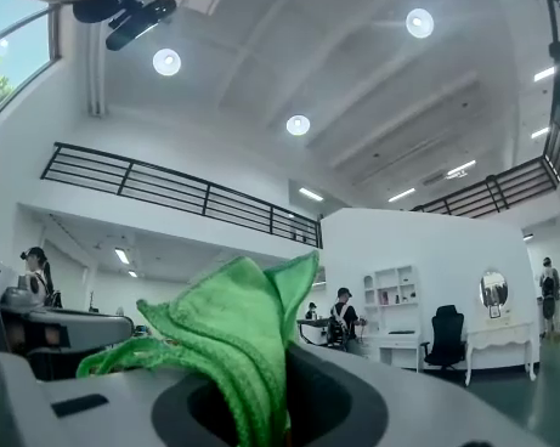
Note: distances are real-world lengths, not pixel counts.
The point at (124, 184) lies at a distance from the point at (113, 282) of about 16.4 ft.
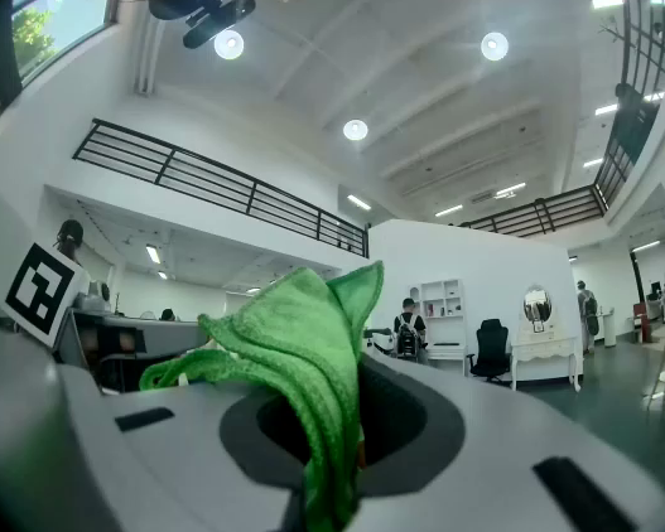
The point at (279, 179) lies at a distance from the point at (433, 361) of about 14.5 ft.
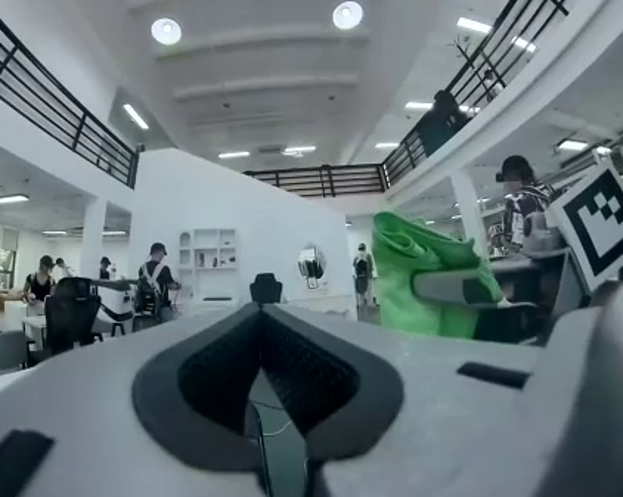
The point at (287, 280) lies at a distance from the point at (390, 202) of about 11.1 ft.
